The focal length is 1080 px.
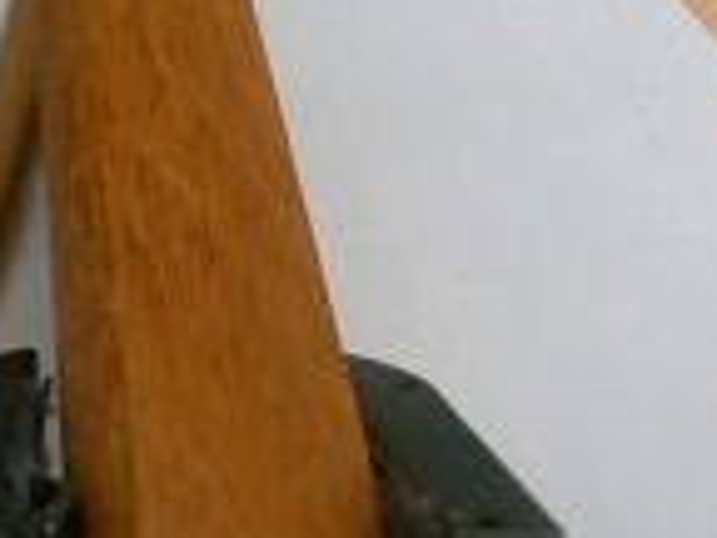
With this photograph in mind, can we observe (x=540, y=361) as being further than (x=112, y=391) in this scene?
Yes

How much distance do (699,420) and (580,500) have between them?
2.18 inches

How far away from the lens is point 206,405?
89 mm

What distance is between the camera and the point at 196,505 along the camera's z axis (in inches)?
3.24

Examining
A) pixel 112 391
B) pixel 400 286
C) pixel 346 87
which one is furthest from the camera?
pixel 346 87

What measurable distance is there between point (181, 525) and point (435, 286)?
0.267 m

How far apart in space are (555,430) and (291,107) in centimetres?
13.2

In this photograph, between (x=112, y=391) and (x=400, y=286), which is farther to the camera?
(x=400, y=286)

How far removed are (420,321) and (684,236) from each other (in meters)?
0.112

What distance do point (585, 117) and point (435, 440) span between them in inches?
13.30

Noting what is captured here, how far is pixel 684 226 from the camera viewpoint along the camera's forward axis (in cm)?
40.3

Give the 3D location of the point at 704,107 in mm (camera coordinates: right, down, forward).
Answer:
(122, -57, 448)

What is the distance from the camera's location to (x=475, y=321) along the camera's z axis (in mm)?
342

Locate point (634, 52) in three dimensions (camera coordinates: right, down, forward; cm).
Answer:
(9.8, -7.9, 45.2)

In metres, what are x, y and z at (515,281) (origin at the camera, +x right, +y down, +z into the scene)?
(0.046, 0.005, 0.358)

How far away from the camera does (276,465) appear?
8.8 centimetres

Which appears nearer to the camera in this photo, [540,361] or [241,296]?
[241,296]

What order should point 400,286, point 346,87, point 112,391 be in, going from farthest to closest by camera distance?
point 346,87
point 400,286
point 112,391

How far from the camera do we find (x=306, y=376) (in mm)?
96

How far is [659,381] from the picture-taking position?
355 mm

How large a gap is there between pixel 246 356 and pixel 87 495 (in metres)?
0.020

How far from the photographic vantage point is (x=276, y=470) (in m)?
0.087

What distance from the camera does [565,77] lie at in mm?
427
